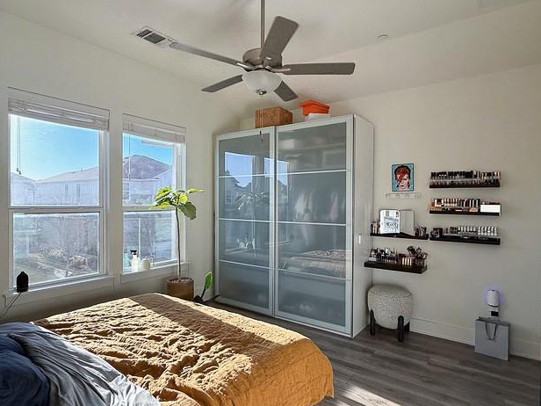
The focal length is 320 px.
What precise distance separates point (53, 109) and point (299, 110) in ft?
9.19

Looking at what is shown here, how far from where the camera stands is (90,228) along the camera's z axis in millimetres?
3134

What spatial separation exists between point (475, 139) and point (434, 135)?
1.25ft

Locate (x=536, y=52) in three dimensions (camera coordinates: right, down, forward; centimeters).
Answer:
(228, -129, 276)

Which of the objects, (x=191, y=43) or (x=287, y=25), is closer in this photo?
(x=287, y=25)

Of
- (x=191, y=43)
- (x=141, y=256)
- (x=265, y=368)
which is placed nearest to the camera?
(x=265, y=368)

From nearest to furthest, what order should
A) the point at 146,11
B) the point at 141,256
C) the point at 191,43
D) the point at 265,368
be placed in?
the point at 265,368 < the point at 146,11 < the point at 191,43 < the point at 141,256

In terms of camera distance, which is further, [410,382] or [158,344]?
[410,382]

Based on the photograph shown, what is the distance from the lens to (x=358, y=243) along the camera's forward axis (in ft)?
11.3

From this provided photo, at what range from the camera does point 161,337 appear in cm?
203

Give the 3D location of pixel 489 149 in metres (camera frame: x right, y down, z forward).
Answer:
(2.15, -0.52, 3.14)

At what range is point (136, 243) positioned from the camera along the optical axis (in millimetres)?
3545

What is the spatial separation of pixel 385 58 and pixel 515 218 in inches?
77.1

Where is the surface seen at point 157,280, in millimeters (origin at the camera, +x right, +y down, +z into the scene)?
(-1305, 900, 3684)

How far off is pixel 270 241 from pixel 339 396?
1.90m

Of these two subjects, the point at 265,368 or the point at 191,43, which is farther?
the point at 191,43

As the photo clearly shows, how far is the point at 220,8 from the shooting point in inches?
95.3

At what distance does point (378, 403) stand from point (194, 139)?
3.38m

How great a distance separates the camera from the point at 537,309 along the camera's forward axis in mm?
2920

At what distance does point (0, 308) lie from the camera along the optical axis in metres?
2.48

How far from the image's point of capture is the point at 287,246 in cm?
384

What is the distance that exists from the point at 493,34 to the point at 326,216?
215cm

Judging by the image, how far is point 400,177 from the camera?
11.9ft
